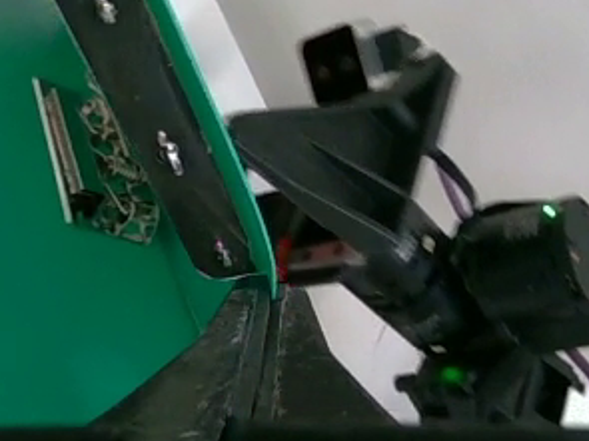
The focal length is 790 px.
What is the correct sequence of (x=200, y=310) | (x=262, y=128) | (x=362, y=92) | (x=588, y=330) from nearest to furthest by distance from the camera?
(x=200, y=310) → (x=262, y=128) → (x=588, y=330) → (x=362, y=92)

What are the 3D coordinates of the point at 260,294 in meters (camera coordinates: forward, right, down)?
(0.132, -0.006, 0.012)

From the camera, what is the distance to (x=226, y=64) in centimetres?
64.9

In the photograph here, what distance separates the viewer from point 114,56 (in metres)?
0.10

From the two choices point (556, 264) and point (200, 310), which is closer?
point (200, 310)

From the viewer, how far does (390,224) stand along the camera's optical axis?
1.028 ft

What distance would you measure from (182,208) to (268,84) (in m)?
0.61

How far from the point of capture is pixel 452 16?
0.62 m

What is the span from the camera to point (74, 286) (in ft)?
0.73

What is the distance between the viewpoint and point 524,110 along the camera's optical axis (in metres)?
0.64

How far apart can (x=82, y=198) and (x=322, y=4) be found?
0.47 meters

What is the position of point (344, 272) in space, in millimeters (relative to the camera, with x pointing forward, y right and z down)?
(350, 22, 23)

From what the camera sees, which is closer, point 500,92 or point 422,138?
point 422,138

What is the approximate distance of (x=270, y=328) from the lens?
0.11m

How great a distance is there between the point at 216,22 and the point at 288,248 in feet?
1.11

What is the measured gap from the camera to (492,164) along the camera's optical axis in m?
0.69

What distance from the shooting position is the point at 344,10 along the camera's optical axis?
2.150 feet

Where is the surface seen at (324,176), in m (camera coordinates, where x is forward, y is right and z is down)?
(0.302, 0.012, -0.017)

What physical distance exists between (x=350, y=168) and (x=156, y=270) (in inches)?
3.69

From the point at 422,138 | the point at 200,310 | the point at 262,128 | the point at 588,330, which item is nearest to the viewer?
the point at 200,310

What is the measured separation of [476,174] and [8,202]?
54.2cm

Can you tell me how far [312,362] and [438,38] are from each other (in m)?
0.57

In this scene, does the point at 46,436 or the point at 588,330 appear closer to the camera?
the point at 46,436
